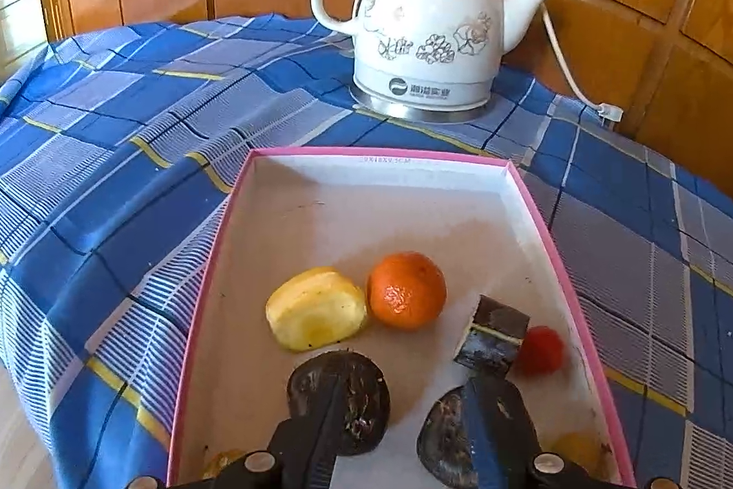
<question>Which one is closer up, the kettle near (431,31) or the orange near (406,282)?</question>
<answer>the orange</answer>
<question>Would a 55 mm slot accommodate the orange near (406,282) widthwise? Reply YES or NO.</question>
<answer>YES</answer>
